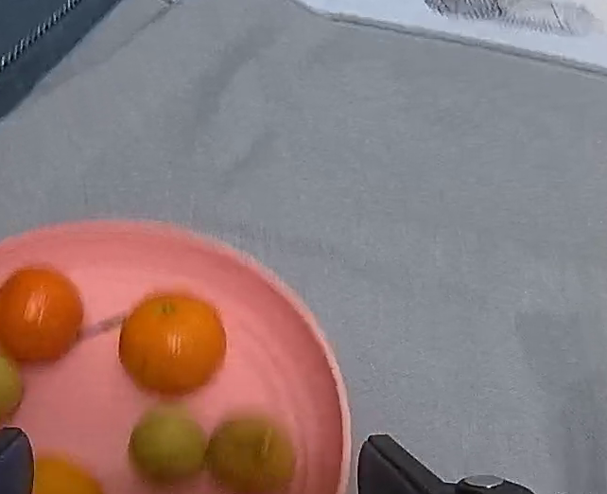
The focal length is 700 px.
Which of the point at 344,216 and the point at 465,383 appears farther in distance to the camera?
the point at 344,216

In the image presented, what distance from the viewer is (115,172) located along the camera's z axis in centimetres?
35.0

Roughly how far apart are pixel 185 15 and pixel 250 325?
25.7 cm

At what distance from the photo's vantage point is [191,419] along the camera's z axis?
239 millimetres

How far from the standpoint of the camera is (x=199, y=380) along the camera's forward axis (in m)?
0.25

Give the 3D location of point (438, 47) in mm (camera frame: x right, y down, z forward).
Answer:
(86, -124, 427)

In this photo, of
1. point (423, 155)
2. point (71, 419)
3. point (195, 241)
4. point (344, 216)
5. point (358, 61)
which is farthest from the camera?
point (358, 61)

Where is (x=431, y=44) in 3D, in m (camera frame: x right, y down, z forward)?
(0.083, -0.126, 0.430)

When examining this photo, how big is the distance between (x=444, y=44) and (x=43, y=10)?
0.25 m

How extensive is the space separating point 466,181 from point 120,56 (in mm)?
217

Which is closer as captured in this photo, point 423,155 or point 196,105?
point 423,155

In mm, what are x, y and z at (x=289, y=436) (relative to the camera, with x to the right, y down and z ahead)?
(-4, 64, 234)

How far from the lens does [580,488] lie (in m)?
0.23

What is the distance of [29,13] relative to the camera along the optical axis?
1.319 ft

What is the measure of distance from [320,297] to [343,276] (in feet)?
0.05

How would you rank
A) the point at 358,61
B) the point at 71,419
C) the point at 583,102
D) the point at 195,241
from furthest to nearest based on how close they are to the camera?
the point at 358,61 → the point at 583,102 → the point at 195,241 → the point at 71,419

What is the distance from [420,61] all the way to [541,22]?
10.3 centimetres

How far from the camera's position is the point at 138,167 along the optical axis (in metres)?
0.35

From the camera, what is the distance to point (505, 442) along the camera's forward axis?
0.799 feet

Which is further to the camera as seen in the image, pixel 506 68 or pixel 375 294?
pixel 506 68

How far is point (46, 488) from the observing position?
19.8 cm

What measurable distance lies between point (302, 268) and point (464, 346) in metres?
0.08

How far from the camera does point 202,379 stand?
0.829 feet
